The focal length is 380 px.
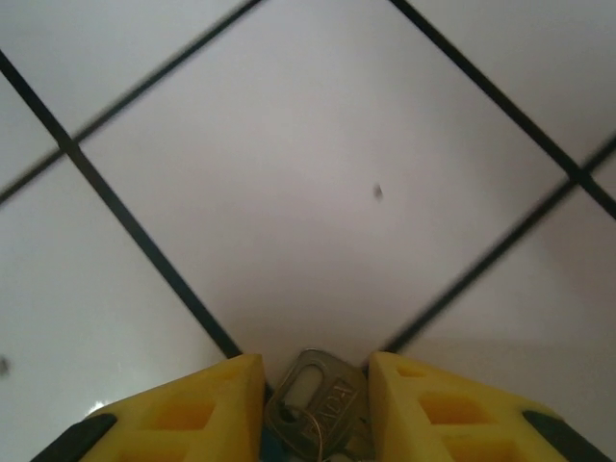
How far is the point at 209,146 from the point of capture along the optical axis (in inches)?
4.12

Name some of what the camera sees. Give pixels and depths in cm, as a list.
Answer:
- keys (318, 399): 9.3 cm

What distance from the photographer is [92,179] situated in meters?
0.104

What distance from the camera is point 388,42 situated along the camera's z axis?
10.8cm

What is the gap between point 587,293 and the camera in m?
0.096

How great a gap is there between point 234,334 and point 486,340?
2.50 inches

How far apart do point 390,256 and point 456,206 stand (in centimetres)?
2.2

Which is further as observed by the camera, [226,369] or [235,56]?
[235,56]

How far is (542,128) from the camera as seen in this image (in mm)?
103

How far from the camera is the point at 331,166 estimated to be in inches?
4.05

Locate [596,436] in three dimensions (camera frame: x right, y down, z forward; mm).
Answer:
(69, 48, 91)

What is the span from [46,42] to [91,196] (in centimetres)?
5.0

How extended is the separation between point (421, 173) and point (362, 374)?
5.4 cm

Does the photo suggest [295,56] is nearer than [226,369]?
No

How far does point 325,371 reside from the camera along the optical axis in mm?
95

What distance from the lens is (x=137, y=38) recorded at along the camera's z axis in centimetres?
11.0

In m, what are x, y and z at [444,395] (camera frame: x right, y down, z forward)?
(0.025, 0.030, 0.070)
